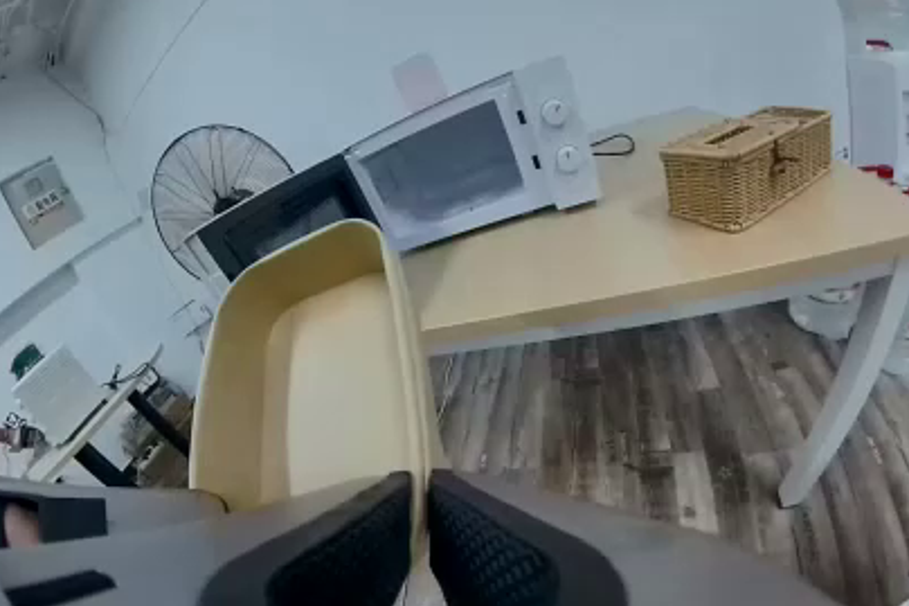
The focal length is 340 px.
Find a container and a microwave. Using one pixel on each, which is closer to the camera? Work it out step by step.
Container: at (723, 199), depth ≈ 33.8 cm
Microwave: at (502, 147), depth ≈ 59.0 cm
Compare the depths: 33.8 < 59.0
Answer: container
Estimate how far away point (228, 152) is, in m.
1.359
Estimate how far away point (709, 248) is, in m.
0.343
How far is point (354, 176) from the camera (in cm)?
67.0
